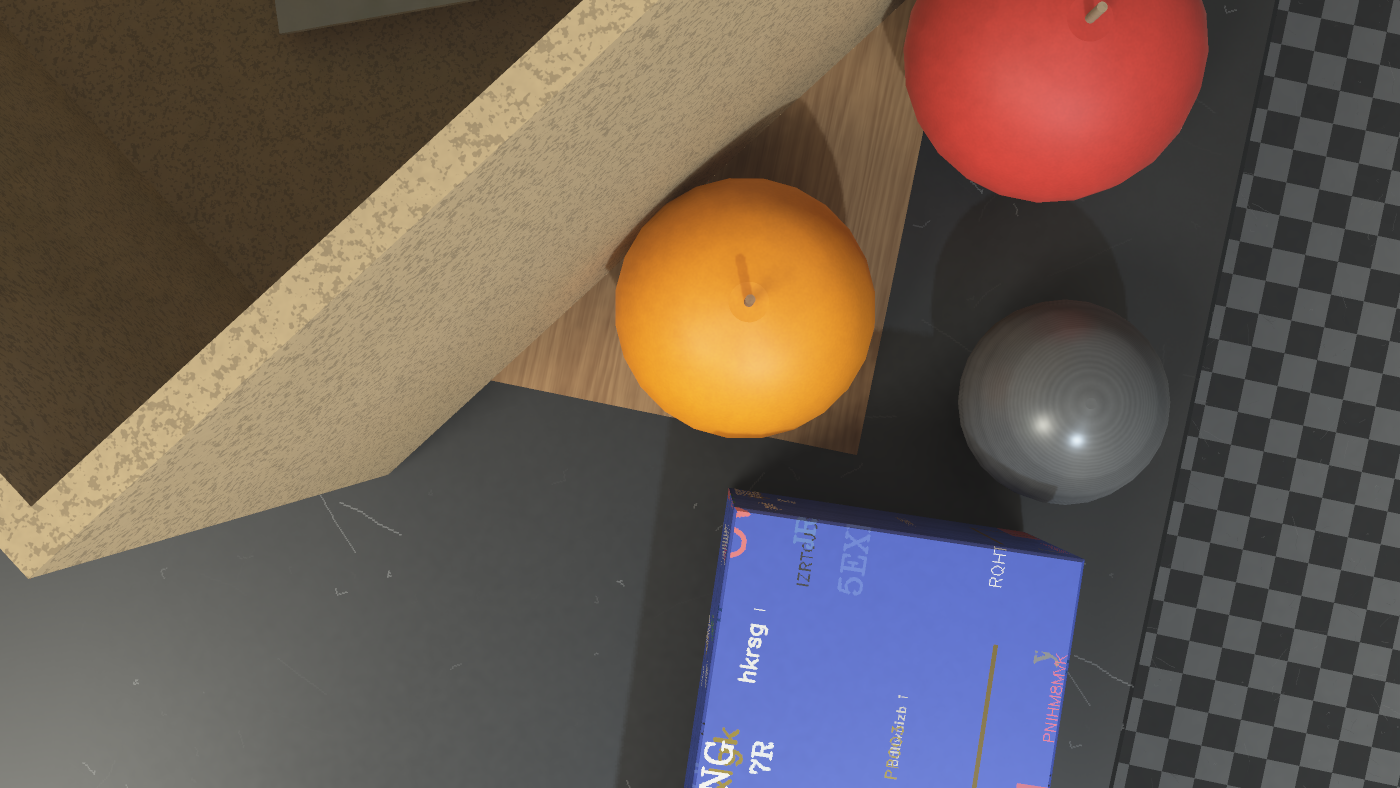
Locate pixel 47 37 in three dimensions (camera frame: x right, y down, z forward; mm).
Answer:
(-192, -105, 406)

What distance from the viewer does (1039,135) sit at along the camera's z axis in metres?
0.347

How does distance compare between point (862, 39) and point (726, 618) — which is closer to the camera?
point (726, 618)

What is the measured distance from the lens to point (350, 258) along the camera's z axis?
0.624 feet

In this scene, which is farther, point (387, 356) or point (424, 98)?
point (424, 98)

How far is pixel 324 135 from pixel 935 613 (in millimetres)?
223

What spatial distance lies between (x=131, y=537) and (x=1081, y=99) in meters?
0.241

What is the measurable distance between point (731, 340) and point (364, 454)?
9.5 centimetres

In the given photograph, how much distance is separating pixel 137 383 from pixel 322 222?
0.150 m

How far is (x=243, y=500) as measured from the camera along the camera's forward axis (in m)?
0.265

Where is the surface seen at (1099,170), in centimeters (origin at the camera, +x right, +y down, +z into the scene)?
(10.3, -5.8, 35.5)

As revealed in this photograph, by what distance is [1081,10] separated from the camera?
1.104 feet

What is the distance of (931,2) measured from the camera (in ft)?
1.174

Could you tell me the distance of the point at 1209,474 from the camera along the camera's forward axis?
106.5cm

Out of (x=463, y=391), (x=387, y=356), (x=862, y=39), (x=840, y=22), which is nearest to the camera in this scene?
(x=387, y=356)

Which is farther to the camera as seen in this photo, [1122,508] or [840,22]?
[1122,508]

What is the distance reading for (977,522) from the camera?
412mm

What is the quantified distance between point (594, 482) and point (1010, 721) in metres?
0.139

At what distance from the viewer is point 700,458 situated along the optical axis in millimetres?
412

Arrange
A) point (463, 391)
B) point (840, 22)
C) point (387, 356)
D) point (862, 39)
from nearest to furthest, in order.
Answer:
point (387, 356) < point (840, 22) < point (463, 391) < point (862, 39)

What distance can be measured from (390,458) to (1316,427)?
0.884m

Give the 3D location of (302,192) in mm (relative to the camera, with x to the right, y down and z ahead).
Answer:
(-117, -59, 407)

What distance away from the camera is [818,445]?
0.410 meters
